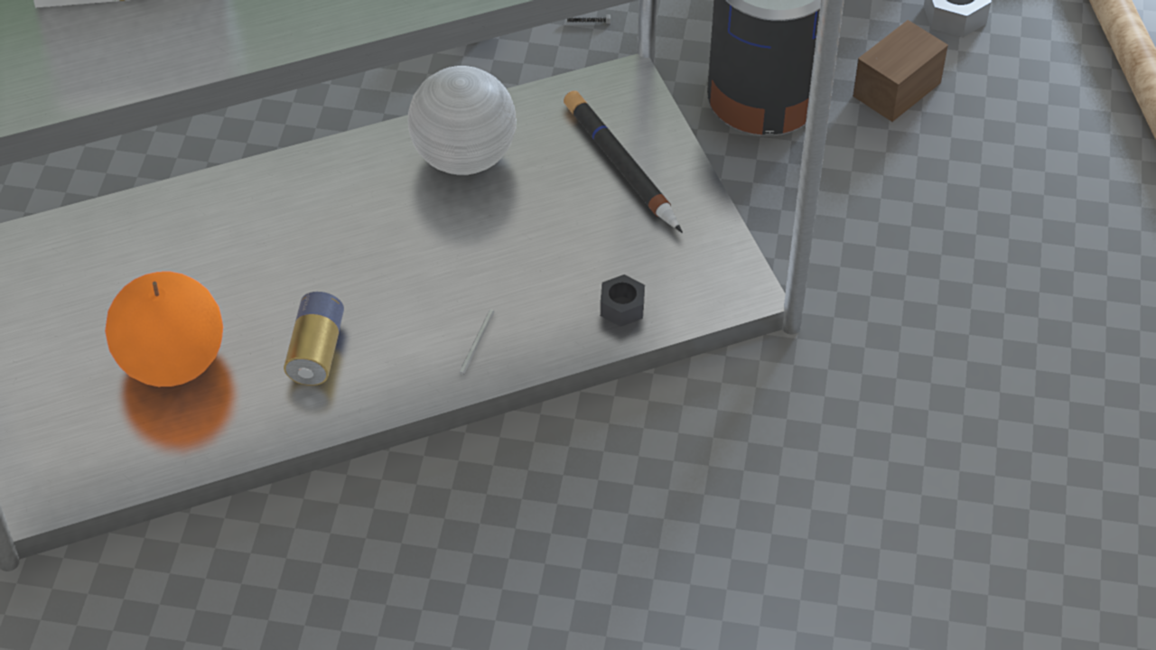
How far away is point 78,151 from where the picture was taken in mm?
1447

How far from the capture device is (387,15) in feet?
3.505

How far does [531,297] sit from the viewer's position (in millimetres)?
1350

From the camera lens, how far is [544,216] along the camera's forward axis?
139.1 cm

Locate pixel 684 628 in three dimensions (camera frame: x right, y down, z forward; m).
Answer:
(0.057, 0.165, 1.227)

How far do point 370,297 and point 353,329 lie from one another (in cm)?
2.6

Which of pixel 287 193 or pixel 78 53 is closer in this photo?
pixel 78 53

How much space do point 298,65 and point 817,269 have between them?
445 millimetres

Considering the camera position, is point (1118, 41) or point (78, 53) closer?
point (78, 53)

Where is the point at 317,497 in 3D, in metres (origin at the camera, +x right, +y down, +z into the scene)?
(-0.147, 0.098, 1.279)

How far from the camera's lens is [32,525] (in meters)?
1.245

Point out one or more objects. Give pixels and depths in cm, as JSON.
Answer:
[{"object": "ball", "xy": [461, 120], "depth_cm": 136.2}, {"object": "nut", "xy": [622, 290], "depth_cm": 134.6}]

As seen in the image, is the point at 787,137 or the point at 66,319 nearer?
the point at 66,319

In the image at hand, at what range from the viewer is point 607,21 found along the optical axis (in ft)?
4.984

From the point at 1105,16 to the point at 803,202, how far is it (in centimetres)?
35.5

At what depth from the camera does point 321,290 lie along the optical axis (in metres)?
1.352

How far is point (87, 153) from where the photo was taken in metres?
1.446

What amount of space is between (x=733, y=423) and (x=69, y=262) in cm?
41.1
